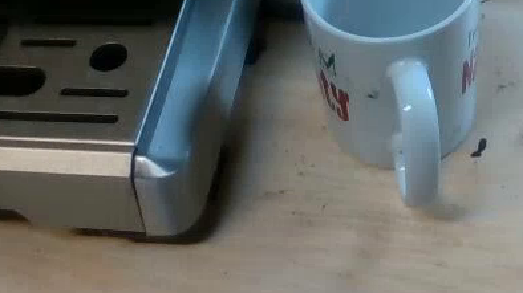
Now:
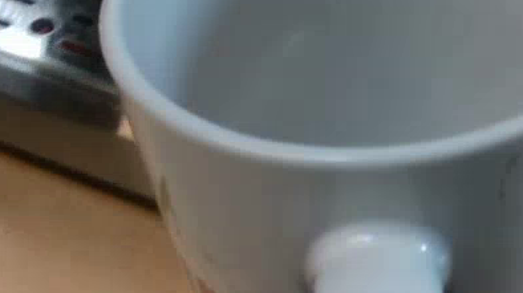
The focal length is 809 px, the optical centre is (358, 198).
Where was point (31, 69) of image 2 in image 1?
out of view
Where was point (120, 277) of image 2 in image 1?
[2, 274]
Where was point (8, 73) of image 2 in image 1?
out of view
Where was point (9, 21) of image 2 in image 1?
out of view
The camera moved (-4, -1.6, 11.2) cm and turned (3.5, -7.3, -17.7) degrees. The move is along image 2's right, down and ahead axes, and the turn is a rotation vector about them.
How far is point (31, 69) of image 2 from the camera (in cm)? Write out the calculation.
In image 1: out of view, so can't triangulate
Depth by eye ≈ 31.5 cm
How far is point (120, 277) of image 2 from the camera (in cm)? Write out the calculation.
In image 1: (2, 274)
Lens distortion: small
Corrected for the turn = (2, 274) rotated by (-3.5, 7.3, 17.7) degrees = (103, 227)
Disparity in y = 227 - 277 = -50 px
Pixels from centre = 227 - 198 = 29 px
Depth = (focal length · move down - pixels from centre · move ahead) / disparity = (809 · (-1.6) - 29 · 11.2) / (-50) = (-1294.4 - 324.8) / (-50) = -1619.2 / (-50) = 32.4 cm
